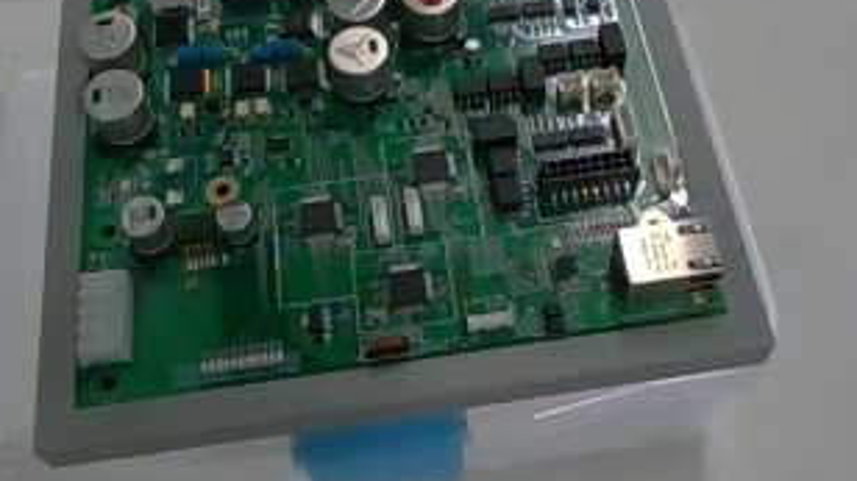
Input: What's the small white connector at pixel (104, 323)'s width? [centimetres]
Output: 1.5 centimetres.
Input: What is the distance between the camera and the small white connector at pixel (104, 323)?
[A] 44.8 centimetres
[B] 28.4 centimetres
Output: [B] 28.4 centimetres
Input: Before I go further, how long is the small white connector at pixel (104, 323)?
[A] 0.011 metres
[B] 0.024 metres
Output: [B] 0.024 metres
